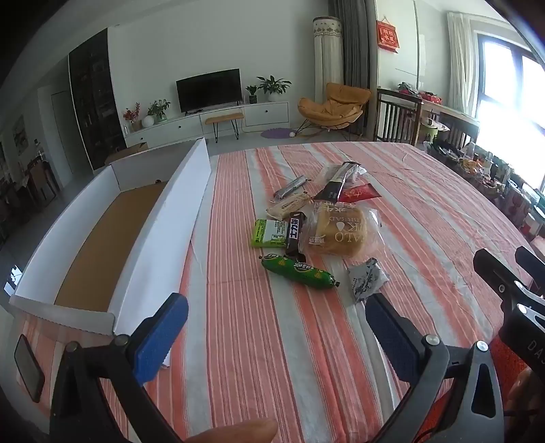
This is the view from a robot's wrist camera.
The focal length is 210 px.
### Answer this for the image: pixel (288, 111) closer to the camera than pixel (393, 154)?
No

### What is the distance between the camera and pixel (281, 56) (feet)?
The distance between the lens and pixel (281, 56) is 6.9 feet.

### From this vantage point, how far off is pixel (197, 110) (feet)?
The camera is separated from pixel (197, 110) by 8.0 feet.

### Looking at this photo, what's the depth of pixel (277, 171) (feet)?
The camera is separated from pixel (277, 171) by 1.7 feet.

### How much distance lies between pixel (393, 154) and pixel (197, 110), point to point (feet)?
The distance separating pixel (393, 154) and pixel (197, 110) is roughly 9.1 feet.

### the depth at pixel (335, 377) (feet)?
The estimated depth of pixel (335, 377) from the camera is 0.6 feet.

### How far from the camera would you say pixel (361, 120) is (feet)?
Along the camera's viewing axis, pixel (361, 120) is 7.5 feet out.

